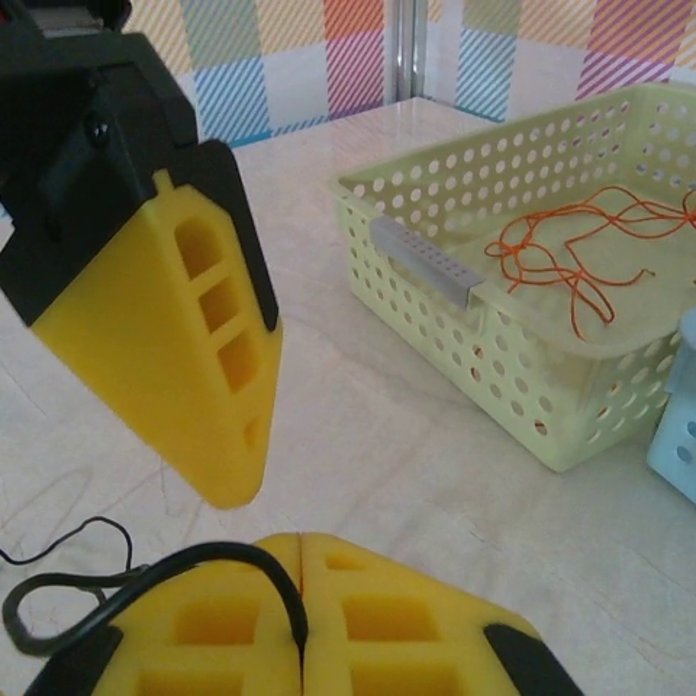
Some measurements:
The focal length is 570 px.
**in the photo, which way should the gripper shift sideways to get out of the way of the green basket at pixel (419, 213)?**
left

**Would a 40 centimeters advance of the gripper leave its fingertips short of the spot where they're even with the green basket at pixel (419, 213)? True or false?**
false

